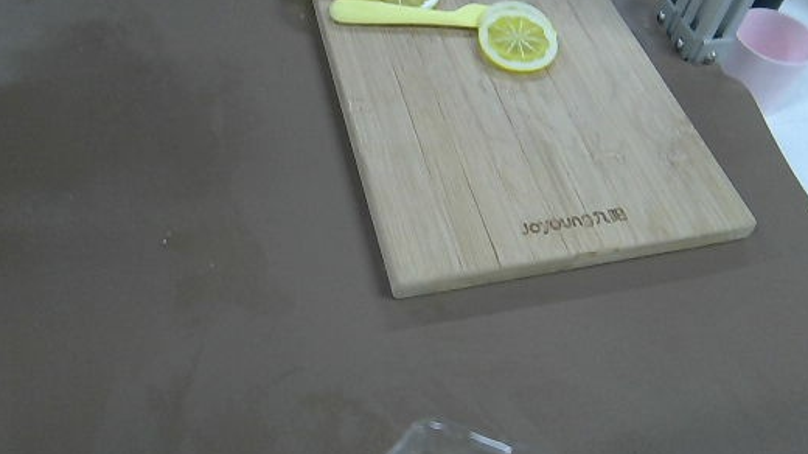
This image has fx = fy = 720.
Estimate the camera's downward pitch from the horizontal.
~54 deg
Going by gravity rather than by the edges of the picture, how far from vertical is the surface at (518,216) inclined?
~90 deg
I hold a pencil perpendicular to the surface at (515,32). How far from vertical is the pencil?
~10 deg
